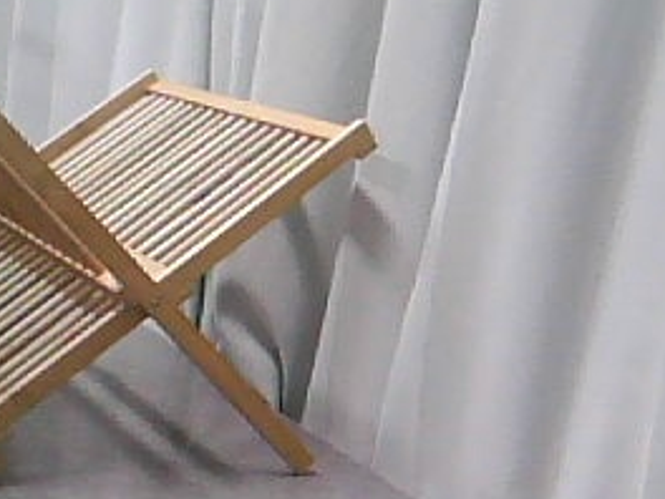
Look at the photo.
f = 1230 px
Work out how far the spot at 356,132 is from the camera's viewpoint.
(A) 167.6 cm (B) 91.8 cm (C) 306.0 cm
B

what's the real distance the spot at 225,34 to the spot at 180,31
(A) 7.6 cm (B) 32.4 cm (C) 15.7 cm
A

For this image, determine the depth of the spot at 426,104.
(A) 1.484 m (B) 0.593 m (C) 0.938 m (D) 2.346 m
C

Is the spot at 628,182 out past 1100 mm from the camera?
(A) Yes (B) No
B

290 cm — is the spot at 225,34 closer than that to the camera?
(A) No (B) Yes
B

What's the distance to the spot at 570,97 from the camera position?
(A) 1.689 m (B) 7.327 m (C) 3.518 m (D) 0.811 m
D

